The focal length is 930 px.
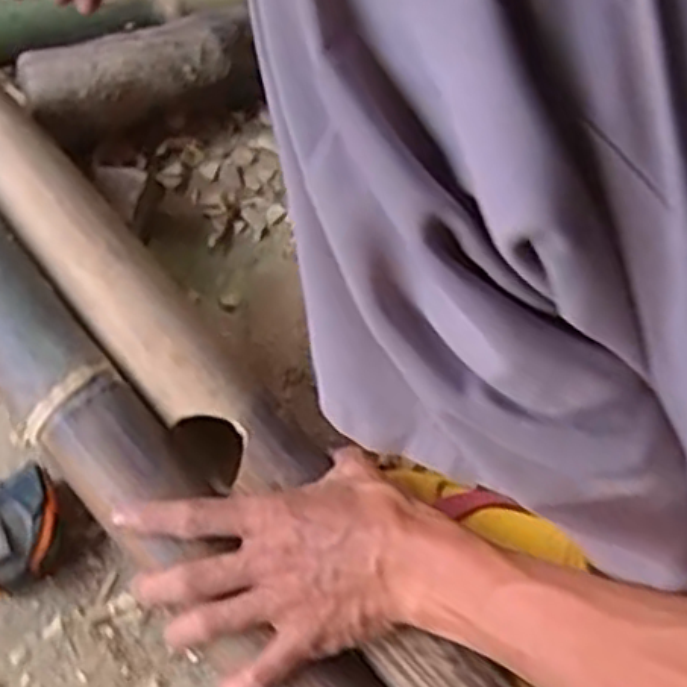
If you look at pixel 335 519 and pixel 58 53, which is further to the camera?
pixel 58 53

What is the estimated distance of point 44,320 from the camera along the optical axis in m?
0.499

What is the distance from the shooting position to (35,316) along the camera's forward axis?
19.53 inches

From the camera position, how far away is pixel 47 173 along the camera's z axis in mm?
529

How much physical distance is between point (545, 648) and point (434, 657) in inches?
4.60

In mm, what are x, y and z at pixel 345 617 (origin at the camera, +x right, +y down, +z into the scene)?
(0, 128, 441)

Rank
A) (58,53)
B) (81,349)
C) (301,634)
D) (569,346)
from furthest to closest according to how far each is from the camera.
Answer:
(58,53), (81,349), (301,634), (569,346)

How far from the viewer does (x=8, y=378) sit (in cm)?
48.4

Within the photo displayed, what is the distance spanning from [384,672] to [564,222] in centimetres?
34.3

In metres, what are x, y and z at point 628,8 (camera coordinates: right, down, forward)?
(0.051, -0.060, 0.169)

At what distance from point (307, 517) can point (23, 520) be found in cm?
17.3

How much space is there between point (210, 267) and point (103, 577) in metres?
0.210

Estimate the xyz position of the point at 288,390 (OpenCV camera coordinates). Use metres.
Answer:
(-0.035, 0.030, 0.591)

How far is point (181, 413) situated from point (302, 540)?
0.335 feet

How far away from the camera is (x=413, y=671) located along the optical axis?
1.525 ft

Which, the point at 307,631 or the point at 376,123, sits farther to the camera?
the point at 307,631

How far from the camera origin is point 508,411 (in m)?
0.234

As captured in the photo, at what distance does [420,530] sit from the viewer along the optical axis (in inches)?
16.95

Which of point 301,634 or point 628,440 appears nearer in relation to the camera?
point 628,440

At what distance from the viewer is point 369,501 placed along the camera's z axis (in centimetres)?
45.1

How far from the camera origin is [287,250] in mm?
629

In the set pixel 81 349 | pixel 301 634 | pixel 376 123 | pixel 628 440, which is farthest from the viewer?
pixel 81 349

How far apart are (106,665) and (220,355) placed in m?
0.184
